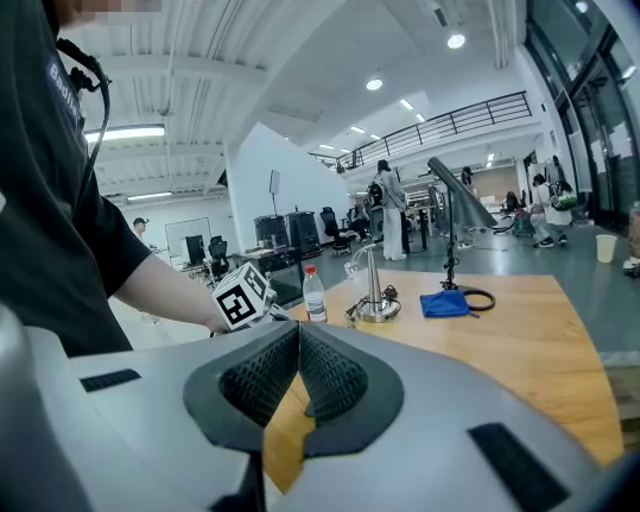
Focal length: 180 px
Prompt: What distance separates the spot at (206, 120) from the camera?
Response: The camera is 197.8 cm from the spot at (206, 120).

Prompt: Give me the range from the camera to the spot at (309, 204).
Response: It's roughly 423.7 cm from the lens.

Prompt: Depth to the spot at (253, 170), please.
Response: Somewhere near 324.5 cm.

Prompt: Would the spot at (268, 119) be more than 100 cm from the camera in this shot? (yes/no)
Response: Yes.

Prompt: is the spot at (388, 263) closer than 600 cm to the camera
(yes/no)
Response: Yes.

